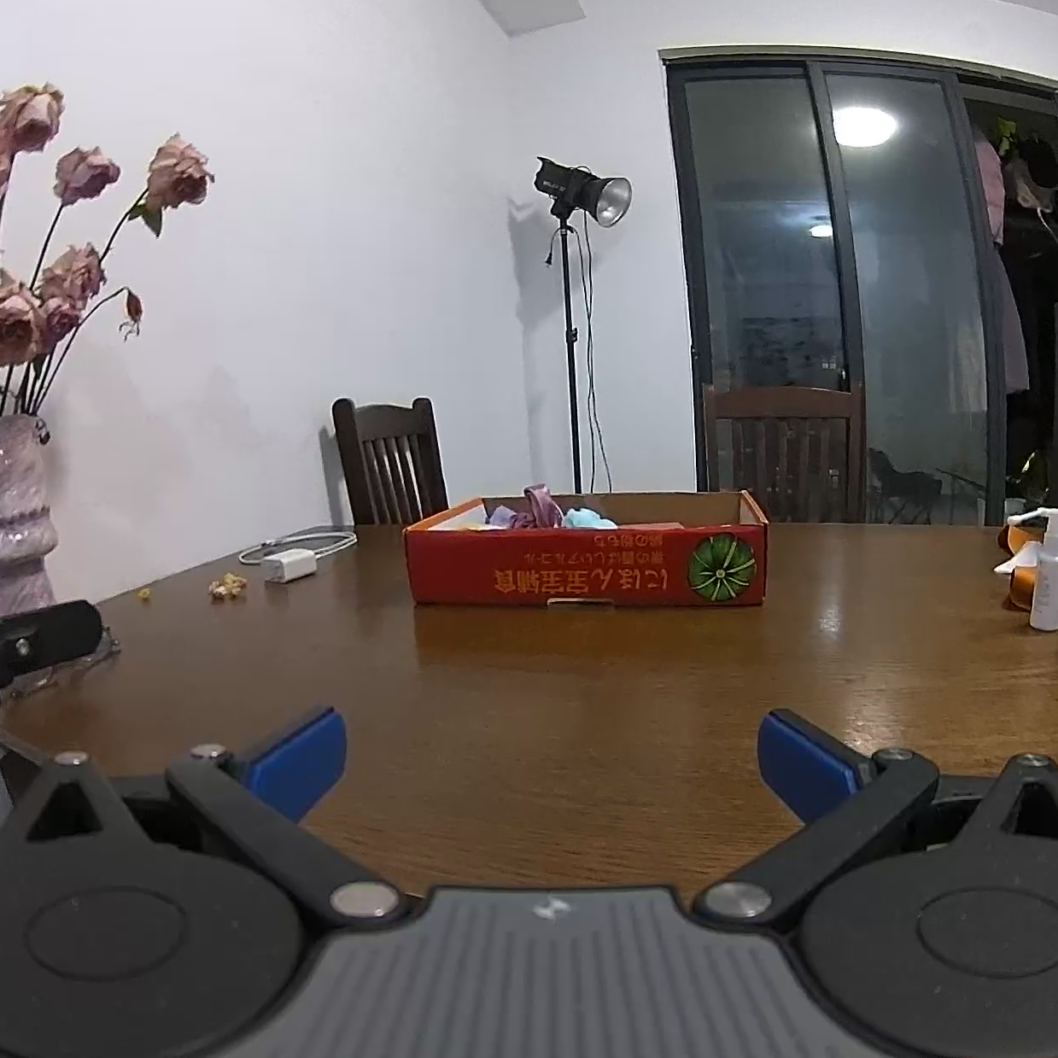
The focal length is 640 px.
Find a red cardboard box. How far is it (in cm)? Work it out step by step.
Position in the image: (587, 565)
Opposite edges: (404, 547), (768, 548)
Apparent size = sqrt((768 - 404)^2 + (548 - 547)^2) = 364 px
True size: about 32.2 cm
Distance = focal length * true size / apparent size = 640 * 32.2 / 364 = 56.6 cm
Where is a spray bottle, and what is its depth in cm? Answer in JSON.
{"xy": [1049, 572], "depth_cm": 38.5}
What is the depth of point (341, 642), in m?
0.502
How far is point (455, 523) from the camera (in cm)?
69.5
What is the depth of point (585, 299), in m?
2.070
